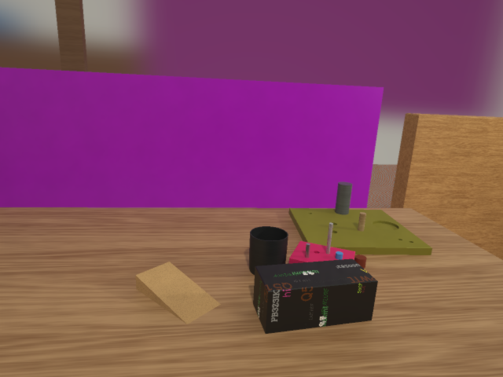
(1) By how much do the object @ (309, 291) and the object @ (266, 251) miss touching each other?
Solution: 0.052 m
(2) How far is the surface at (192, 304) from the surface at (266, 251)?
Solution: 0.115 m
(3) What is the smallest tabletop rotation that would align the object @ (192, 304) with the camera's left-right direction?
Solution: 40°
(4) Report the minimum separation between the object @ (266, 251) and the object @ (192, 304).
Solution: 0.078 m
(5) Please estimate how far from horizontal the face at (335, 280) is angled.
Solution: 0°
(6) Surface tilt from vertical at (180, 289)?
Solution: 79°
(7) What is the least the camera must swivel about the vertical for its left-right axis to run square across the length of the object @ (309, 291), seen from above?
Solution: 76°
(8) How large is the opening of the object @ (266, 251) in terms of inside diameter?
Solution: 0.050 m
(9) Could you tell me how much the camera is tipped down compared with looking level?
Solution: 15°
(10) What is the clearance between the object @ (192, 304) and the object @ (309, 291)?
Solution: 0.037 m
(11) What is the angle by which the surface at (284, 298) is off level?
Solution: 90°
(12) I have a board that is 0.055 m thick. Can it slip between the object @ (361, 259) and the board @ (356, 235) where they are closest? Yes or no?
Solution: no
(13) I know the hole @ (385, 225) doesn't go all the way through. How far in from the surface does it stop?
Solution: 0.005 m
